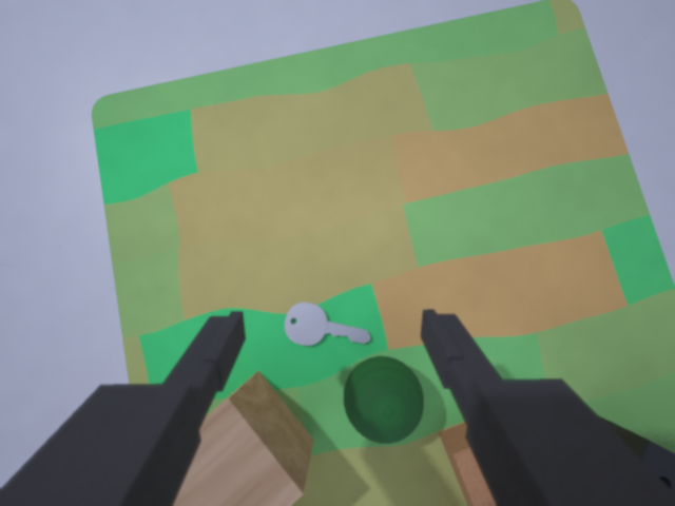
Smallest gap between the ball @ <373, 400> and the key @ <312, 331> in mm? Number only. 11
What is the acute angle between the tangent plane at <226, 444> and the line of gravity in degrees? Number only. 90
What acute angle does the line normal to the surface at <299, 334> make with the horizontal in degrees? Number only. 90
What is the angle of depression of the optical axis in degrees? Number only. 83
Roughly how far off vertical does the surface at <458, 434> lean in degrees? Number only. 0
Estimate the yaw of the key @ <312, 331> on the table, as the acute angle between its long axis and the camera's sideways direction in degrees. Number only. 13
